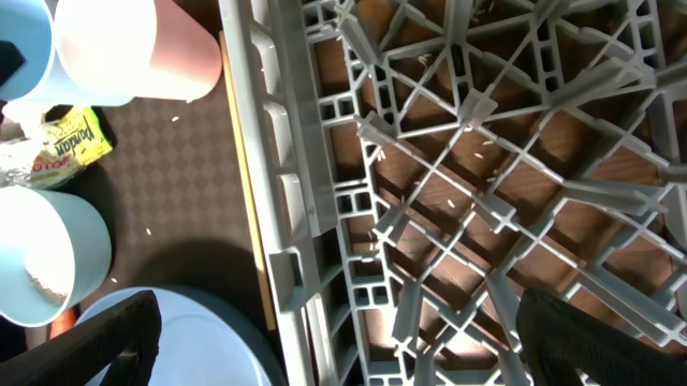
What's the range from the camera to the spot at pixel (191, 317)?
It's about 0.295 m away.
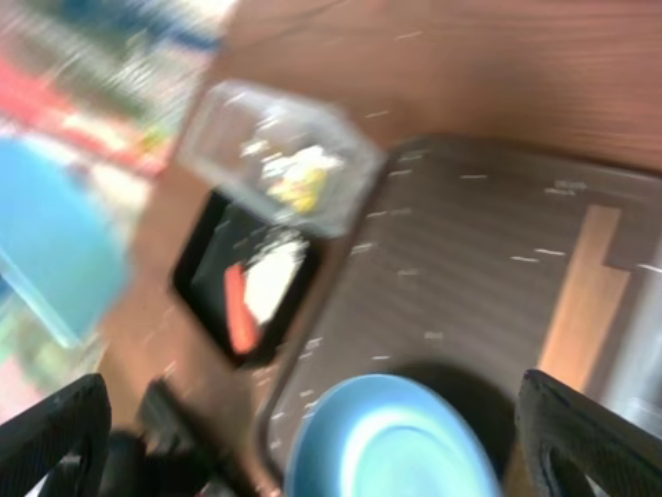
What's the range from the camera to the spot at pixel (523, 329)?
It's about 0.362 m away.
